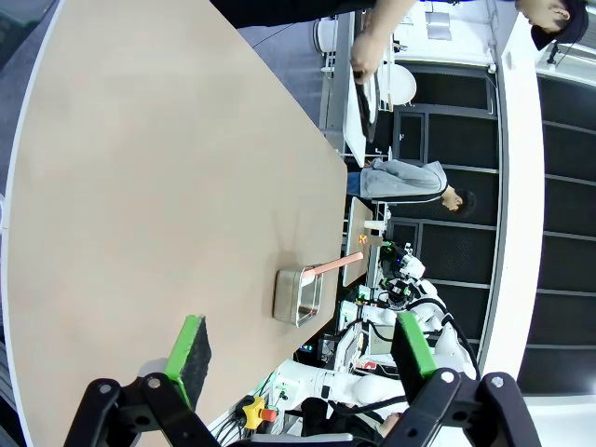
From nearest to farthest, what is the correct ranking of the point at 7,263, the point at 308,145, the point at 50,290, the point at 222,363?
the point at 7,263
the point at 50,290
the point at 222,363
the point at 308,145

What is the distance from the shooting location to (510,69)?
11.589ft

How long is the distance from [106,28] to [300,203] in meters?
0.590

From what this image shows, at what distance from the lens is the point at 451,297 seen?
4041 millimetres

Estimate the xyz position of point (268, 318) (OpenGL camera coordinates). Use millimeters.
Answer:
(-56, -177, -652)

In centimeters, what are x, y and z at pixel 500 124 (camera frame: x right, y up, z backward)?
(274.5, 140.6, -384.5)

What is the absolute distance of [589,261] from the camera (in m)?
3.169

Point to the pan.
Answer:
[298,295]

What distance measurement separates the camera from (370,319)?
7.664ft

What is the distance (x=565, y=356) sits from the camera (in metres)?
3.213

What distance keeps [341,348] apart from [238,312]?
6.379ft

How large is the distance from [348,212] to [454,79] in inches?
133.10

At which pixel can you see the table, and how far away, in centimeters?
(141, 186), 31.0 centimeters

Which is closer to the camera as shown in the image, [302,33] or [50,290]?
[50,290]

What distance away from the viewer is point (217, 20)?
1.272 feet

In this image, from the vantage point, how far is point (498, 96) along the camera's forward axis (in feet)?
12.503

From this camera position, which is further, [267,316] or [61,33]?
[267,316]

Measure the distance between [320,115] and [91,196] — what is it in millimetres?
3888

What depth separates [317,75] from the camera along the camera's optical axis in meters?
3.632
